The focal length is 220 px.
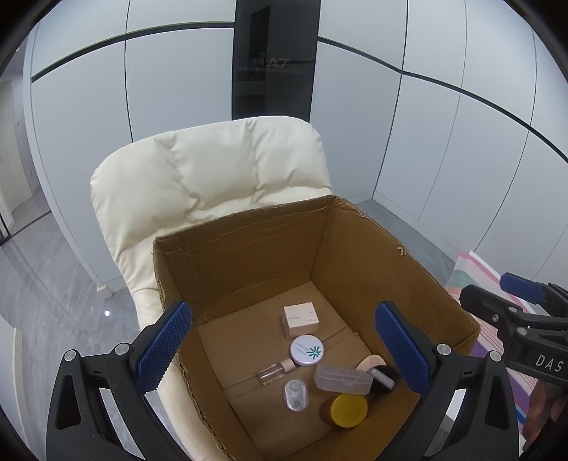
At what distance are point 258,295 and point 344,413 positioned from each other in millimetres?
265

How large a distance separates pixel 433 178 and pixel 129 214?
151.2 cm

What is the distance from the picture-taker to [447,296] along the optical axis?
202 mm

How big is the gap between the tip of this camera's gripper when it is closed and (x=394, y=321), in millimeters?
68

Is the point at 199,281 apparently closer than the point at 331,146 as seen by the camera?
Yes

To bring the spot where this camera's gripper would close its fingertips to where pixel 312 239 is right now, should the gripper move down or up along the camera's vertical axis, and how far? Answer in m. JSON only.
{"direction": "up", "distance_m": 0.036}

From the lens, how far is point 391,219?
1436mm

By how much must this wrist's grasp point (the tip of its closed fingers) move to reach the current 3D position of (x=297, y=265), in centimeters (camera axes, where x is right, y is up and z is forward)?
(2.9, -1.3, 28.5)

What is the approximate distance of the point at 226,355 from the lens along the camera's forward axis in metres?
0.33

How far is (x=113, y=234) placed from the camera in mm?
278

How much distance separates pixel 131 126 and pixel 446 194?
64.24 inches

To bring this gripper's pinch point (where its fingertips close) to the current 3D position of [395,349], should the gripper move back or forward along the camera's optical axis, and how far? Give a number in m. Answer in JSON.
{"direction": "back", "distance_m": 0.050}

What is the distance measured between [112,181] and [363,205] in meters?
1.55

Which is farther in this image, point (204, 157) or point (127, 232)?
point (204, 157)

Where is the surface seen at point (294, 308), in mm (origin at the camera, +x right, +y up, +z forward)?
(20, -117, 358)

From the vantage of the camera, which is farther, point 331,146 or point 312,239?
point 331,146

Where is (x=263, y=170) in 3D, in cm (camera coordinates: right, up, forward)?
(-4.1, 15.1, 46.0)

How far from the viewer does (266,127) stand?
1.428 feet

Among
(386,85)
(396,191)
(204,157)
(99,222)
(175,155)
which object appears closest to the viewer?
(99,222)

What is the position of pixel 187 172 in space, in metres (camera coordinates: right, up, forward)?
(-0.178, 0.127, 0.371)

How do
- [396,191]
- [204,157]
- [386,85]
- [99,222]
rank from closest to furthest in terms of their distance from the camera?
[99,222], [204,157], [386,85], [396,191]

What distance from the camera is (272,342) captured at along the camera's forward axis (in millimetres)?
358

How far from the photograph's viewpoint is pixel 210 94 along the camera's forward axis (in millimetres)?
610

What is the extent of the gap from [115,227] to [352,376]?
42.3 cm

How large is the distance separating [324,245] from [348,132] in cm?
95.5

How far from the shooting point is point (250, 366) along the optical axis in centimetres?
31.9

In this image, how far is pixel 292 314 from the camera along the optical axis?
34.9 centimetres
